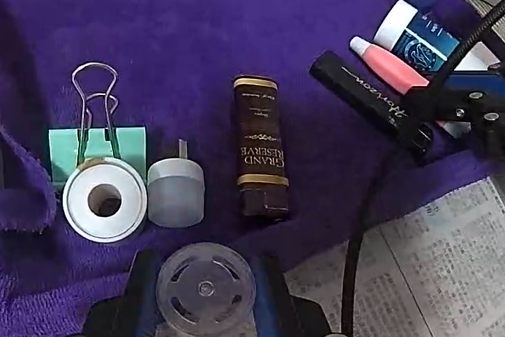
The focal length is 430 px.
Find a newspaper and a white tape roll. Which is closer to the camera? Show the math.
Newspaper: at (503, 276), depth ~ 18.8 cm
White tape roll: at (104, 192), depth ~ 14.9 cm
Depths: 14.9 < 18.8
Closer to the camera: white tape roll
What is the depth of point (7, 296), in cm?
12.0
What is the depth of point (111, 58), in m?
0.222
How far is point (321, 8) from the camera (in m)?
0.273
